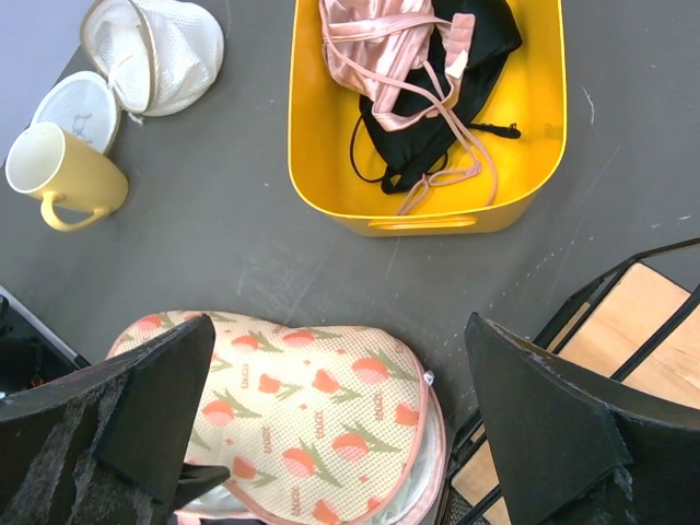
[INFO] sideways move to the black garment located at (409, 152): Right: 6 cm.
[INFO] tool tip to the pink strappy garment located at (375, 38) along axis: 33 cm.
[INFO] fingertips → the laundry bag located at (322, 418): 24 cm.
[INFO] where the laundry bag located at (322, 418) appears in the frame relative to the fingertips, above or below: Below.
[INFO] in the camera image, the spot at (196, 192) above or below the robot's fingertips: Above.
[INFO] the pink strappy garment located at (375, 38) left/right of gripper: Right.
